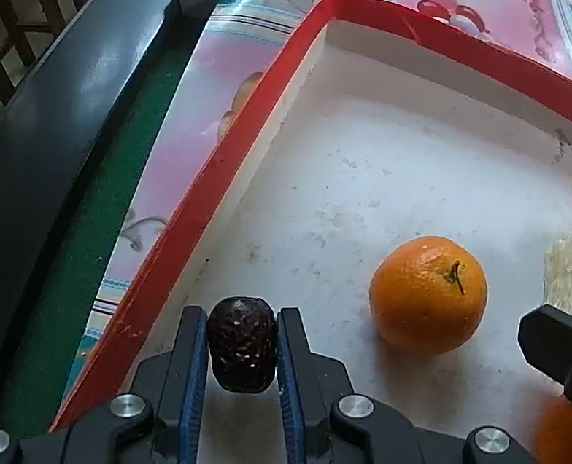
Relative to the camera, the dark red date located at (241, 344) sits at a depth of 11 centimeters.
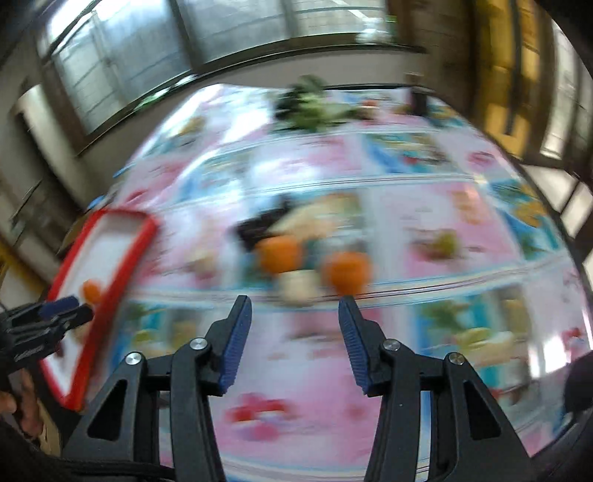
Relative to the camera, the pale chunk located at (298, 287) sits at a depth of 17 centimeters.
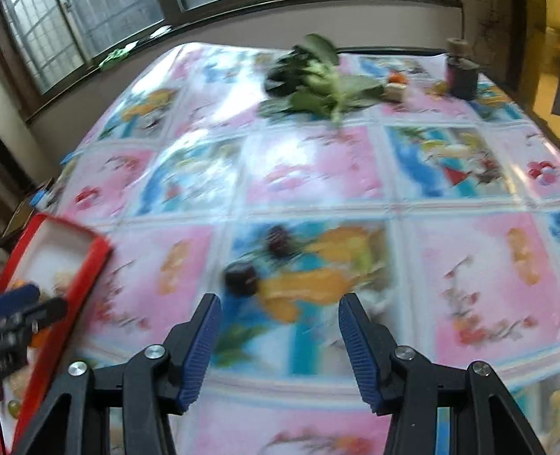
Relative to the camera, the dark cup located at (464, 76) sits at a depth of 29 centimeters.
